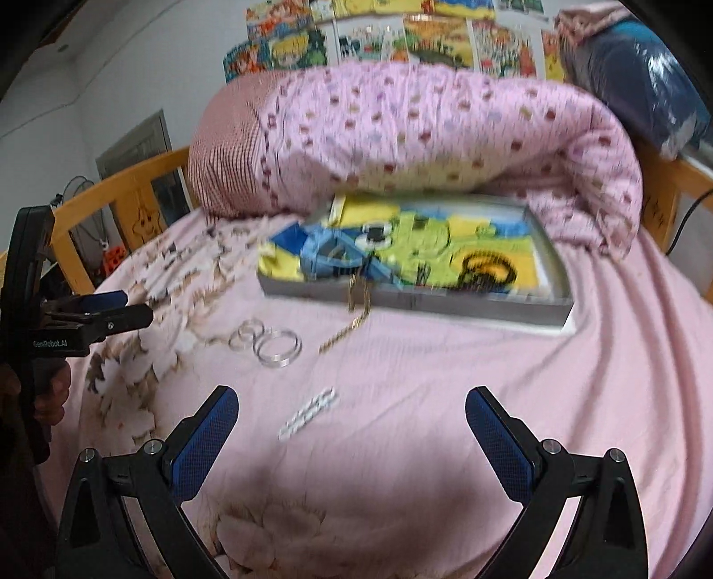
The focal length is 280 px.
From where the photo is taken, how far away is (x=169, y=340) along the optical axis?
0.919 feet

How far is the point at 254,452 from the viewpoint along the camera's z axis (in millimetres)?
171

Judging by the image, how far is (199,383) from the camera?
0.22 meters

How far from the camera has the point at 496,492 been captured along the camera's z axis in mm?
124

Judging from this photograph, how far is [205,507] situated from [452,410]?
19.1cm

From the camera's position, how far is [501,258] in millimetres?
306

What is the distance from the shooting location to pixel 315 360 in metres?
0.24

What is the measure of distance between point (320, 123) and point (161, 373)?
1.445 ft

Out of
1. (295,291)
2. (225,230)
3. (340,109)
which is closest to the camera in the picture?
(295,291)

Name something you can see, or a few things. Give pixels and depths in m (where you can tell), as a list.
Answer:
- shallow grey tray (446,303): 0.241 m
- gold chain (357,307)

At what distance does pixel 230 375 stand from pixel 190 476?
7.08 inches

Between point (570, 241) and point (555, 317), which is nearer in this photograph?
point (555, 317)

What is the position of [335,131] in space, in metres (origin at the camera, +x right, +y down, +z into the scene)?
(-0.026, -0.289, 0.372)

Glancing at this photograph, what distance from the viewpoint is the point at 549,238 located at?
0.27m

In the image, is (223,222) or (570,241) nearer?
(570,241)

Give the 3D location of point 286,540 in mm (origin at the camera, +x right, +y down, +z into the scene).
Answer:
(-40, 140, 119)

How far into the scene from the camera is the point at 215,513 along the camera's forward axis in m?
0.13

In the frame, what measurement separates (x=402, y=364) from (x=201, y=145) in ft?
2.04
